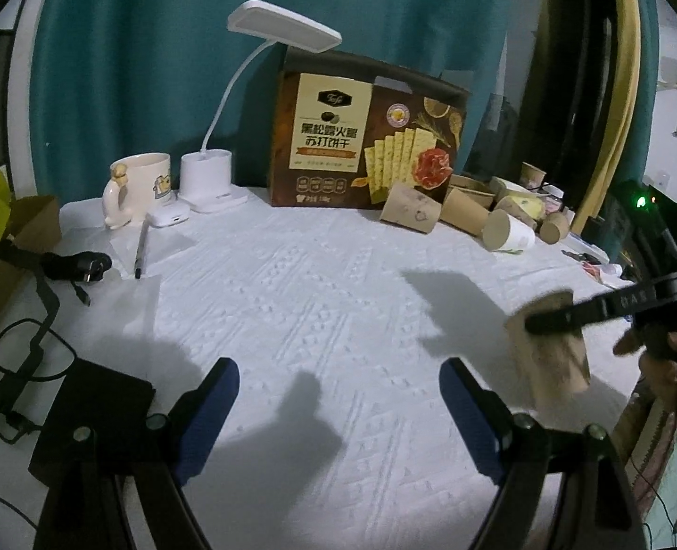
How far off is the white desk lamp @ 209,180 from whoever took this picture? No need to be exact. Reply in plain English. It's about 0.41 m away.
Estimate depth: the pen @ 140,249. No need to be exact. Reply in plain English. Roughly 0.29 m.
Compute the norm of the vector from the pen @ 140,249 to the brown cracker box @ 369,138. No need to be exact. Reply in plain English. They're about 0.37 m apart.
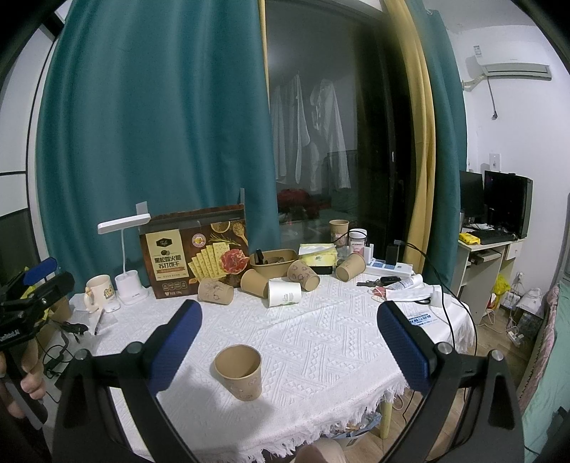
How far off is the white tablecloth @ 320,342 from whoever took this picture? No need to be exact. Reply in plain English. It's about 0.44 m away.
Estimate depth: the cracker box @ 193,260. No need to be exact. Reply in plain English. Roughly 0.62 m.
Compute the norm of the vector from the cracker box @ 193,260 to the white desk lamp @ 124,264. No need to be exact. Reply in plain English. They're about 0.28 m apart.
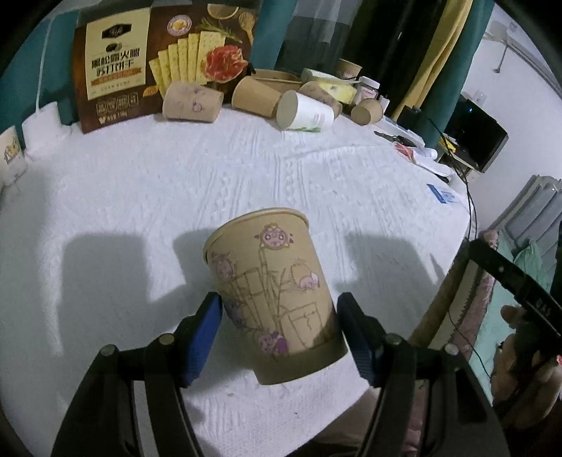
How far off is the white cup @ 305,112 from whoever took this picture? No need to be exact. Reply in plain English. It's about 0.31 m away.
Estimate depth: pixel 226,328. No need to be exact. Reply in plain English. Roughly 0.14 m.
Compute the norm of the vector from pixel 346,141 to the tablecloth @ 175,182. No need to be exact. Reply in plain English. They're about 0.32 m apart.
